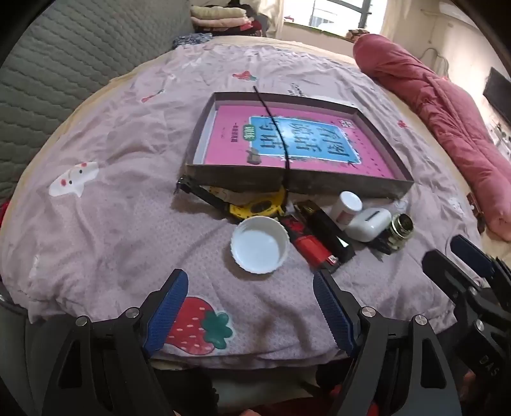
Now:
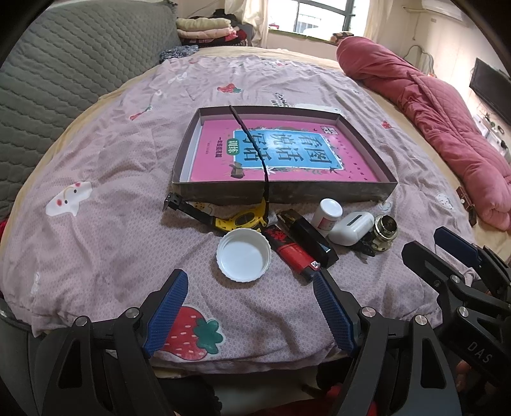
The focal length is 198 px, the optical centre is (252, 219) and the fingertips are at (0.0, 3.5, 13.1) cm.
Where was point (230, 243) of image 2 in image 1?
[245, 232]
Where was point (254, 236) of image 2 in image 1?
[272, 225]
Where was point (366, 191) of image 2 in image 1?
[383, 187]
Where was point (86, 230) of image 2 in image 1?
[90, 212]
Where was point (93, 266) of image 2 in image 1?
[96, 251]
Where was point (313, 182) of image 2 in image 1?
[331, 174]
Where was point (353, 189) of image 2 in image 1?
[370, 184]
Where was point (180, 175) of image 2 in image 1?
[194, 158]
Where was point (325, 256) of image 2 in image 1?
[343, 251]
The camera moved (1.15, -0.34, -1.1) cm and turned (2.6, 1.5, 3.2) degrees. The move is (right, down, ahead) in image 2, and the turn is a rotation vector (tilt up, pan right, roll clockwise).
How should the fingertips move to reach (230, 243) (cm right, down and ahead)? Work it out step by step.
Same point in image 1: (245, 232)
Lens distortion: small
With the camera's turn undone = (245, 232) rotated by (-2.6, -1.5, -3.2) degrees = (241, 242)
Parallax in x = 241 − 230 = 11 px
Pixels from centre = 241 − 252 = -11 px
Depth = (focal length × move right − pixels from centre × move ahead) ÷ parallax = (198 × 1.15 − (-11) × (-1.1)) ÷ 11 = (227.7 − 12.1) ÷ 11 = 215.6 ÷ 11 = 19.6 cm
Right of the camera = (x − centre x) × depth ÷ focal length = (230 − 252) × 19.6 ÷ 198 = -2.2 cm
Down from the camera = (y − centre y) × depth ÷ focal length = (243 − 219) × 19.6 ÷ 198 = 2.4 cm
Offset = (right, down, depth) − fingertips = (-2.2, 2.4, 19.6) − (0.0, 3.5, 13.1) = (-2.2, -1.1, 6.5) cm
Would the fingertips close on that exact spot? no
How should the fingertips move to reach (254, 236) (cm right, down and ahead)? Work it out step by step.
Same point in image 1: (272, 225)
Lens distortion: small
With the camera's turn undone = (272, 225) rotated by (-2.6, -1.5, -3.2) degrees = (267, 233)
Parallax in x = 267 − 254 = 13 px
Pixels from centre = 267 − 252 = 15 px
Depth = (focal length × move right − pixels from centre × move ahead) ÷ parallax = (198 × 1.15 − 15 × (-1.1)) ÷ 13 = (227.7 − (-16.5)) ÷ 13 = 244.2 ÷ 13 = 18.8 cm
Right of the camera = (x − centre x) × depth ÷ focal length = (254 − 252) × 18.8 ÷ 198 = 0.2 cm
Down from the camera = (y − centre y) × depth ÷ focal length = (236 − 219) × 18.8 ÷ 198 = 1.6 cm
Offset = (right, down, depth) − fingertips = (0.2, 1.6, 18.8) − (0.0, 3.5, 13.1) = (0.2, -1.9, 5.7) cm
Would the fingertips close on that exact spot? no
